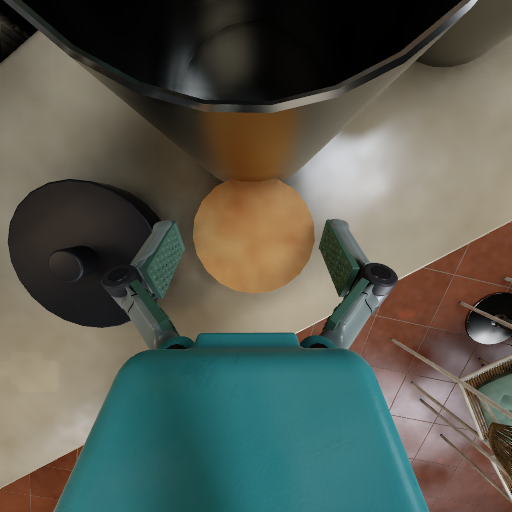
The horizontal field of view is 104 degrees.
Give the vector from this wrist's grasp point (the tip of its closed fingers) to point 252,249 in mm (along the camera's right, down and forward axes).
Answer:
(1, 10, 9)

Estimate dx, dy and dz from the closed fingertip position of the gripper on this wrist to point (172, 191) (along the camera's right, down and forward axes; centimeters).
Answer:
(-6.9, -4.1, 3.5)

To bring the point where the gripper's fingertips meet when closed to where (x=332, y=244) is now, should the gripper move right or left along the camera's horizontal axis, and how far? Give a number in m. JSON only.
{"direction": "right", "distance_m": 0.049}

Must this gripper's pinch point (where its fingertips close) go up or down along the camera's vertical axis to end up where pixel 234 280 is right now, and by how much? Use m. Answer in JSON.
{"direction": "down", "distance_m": 0.034}

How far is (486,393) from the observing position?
95.3 cm

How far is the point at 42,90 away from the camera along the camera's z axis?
0.154 m

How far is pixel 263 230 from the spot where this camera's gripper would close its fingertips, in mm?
10

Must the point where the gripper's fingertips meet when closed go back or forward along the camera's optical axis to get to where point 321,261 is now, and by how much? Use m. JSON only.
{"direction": "forward", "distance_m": 0.049}

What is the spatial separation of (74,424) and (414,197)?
43.1 centimetres

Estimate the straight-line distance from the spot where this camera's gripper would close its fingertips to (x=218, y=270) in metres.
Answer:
0.040

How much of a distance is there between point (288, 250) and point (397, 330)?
168.6 cm

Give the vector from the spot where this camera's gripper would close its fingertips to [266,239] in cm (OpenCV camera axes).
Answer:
(1.1, 0.3, 0.6)

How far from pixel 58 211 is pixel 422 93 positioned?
292 millimetres

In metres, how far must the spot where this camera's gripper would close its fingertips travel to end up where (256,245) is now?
0.011

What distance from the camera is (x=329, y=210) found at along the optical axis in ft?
0.571

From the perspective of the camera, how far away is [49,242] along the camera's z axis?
15.0 cm

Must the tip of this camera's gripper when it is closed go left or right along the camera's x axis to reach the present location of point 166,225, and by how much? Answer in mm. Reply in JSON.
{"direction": "left", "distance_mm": 52}

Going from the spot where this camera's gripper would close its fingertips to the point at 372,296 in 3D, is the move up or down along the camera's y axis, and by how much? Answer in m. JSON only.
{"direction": "down", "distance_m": 0.034}

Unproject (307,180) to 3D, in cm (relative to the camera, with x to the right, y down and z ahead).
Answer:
(4.4, -6.5, 16.8)

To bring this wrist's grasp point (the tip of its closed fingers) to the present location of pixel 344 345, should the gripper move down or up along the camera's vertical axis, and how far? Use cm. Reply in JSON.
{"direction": "down", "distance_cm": 5.0}
